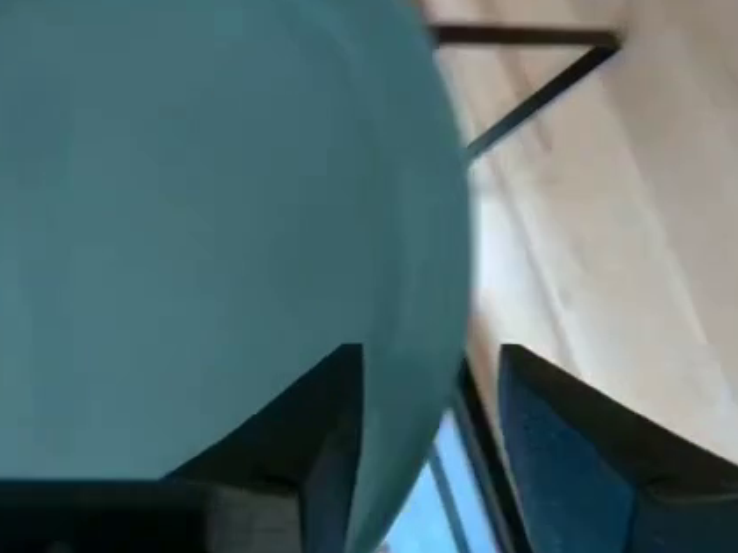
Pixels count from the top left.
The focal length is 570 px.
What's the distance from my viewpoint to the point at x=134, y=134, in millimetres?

130 millimetres.

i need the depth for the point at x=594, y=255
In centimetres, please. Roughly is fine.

34 centimetres.

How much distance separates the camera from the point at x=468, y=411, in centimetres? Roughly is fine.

44 centimetres.

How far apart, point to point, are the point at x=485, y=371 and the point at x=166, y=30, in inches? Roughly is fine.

14 inches.

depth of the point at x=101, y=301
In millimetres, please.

128 millimetres.

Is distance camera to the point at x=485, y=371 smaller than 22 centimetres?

No.

